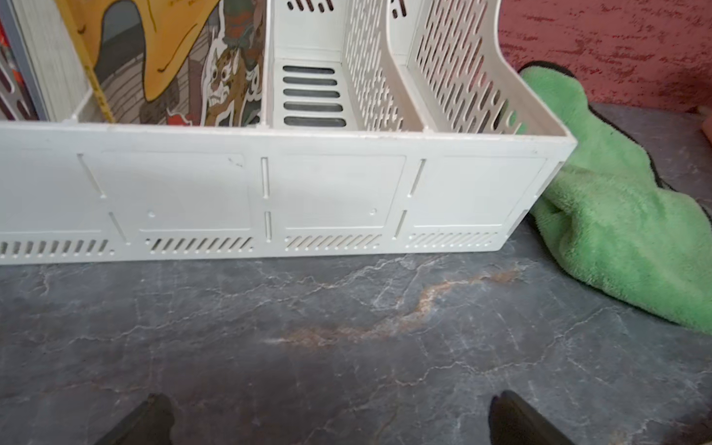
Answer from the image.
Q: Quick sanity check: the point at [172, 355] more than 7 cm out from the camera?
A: Yep.
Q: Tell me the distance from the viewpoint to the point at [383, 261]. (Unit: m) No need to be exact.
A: ~0.23 m.
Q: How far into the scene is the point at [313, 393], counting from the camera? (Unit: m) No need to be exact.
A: ~0.17 m.
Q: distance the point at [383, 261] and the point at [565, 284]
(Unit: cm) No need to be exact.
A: ~13 cm.
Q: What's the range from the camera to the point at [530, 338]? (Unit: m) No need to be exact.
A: ~0.21 m.
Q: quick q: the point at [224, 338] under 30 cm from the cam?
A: Yep.
